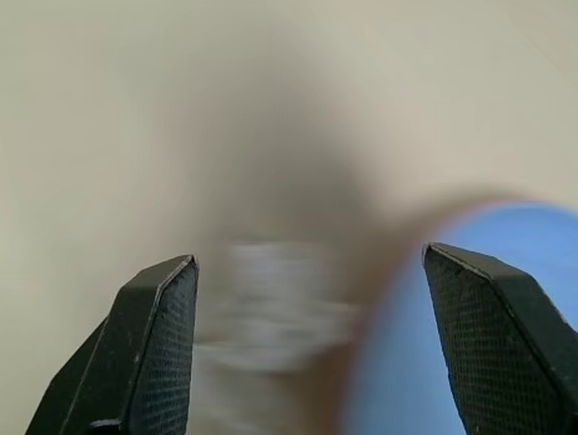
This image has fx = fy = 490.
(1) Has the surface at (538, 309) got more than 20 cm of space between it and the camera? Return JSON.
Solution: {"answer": false}
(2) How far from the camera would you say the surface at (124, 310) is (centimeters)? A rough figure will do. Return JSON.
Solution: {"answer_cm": 7}
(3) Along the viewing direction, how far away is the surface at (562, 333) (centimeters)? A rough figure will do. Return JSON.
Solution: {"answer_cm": 7}
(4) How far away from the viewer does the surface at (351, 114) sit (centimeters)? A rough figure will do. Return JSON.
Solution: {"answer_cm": 21}
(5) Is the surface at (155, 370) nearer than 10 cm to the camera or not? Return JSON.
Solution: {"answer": true}
